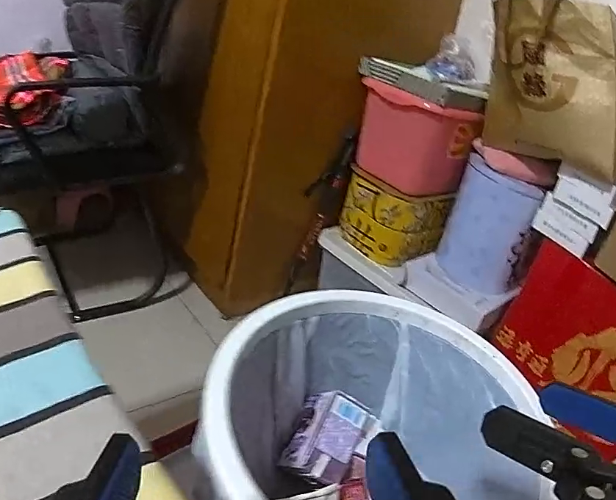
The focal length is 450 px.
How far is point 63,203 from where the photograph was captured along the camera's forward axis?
1.192m

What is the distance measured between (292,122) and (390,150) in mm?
205

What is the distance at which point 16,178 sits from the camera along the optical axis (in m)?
0.664

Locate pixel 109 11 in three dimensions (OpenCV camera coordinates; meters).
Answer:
(-0.332, -0.446, 0.676)

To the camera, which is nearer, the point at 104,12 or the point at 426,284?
the point at 104,12

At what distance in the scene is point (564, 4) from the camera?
57.3cm

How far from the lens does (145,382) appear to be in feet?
2.751

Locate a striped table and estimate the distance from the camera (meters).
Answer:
[23,385], 0.210 meters

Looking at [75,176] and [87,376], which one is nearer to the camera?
[87,376]

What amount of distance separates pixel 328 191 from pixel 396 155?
0.650ft

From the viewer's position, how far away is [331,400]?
1.114ft

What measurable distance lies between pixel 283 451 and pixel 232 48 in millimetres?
749

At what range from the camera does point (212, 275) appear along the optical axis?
1043mm

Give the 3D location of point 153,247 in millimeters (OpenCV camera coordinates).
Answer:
(-436, -13, 1234)

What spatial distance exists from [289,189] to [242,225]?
5.05 inches

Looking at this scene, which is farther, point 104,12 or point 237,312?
point 237,312

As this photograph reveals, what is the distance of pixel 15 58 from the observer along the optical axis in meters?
0.831

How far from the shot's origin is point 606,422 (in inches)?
6.89
